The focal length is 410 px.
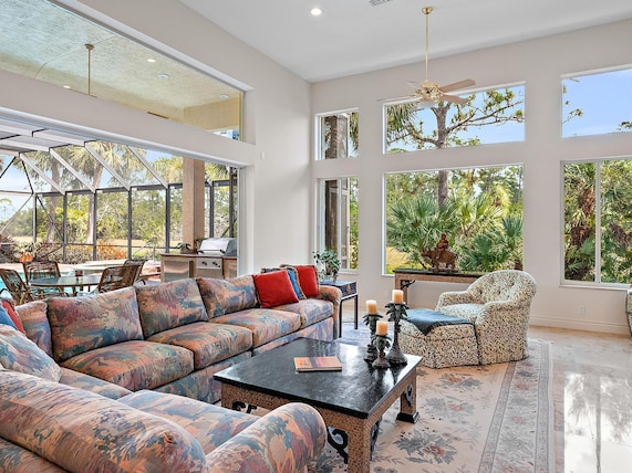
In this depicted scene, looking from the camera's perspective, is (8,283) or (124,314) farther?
(8,283)

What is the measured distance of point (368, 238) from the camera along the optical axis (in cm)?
694

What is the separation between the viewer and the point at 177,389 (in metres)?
2.71

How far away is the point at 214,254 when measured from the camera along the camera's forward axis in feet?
19.8

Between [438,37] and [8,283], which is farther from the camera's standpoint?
[438,37]

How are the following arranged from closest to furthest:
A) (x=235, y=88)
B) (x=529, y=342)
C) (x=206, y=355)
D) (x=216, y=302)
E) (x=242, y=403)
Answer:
(x=242, y=403) < (x=206, y=355) < (x=216, y=302) < (x=529, y=342) < (x=235, y=88)

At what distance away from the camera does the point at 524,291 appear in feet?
13.4

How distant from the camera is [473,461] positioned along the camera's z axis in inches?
91.0

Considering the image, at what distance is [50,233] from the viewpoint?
5.10 m

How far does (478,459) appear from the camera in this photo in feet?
7.67

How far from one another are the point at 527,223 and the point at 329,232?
3.18 meters

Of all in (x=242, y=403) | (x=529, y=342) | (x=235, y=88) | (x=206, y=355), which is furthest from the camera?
(x=235, y=88)

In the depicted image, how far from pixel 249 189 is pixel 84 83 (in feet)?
8.42

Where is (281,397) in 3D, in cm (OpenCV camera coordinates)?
(-19, 87, 218)

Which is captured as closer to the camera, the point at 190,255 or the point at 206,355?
the point at 206,355

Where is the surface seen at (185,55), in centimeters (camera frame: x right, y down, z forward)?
(-152, -210, 469)

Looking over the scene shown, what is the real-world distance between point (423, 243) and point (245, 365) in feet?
14.2

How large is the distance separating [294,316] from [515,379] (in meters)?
2.05

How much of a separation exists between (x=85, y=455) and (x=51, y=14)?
4016 mm

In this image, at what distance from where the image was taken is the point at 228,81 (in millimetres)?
5507

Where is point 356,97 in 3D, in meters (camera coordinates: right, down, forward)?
(0.70, -2.37, 6.96)

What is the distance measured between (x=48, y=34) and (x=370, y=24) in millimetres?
3597

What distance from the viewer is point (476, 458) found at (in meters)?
2.35
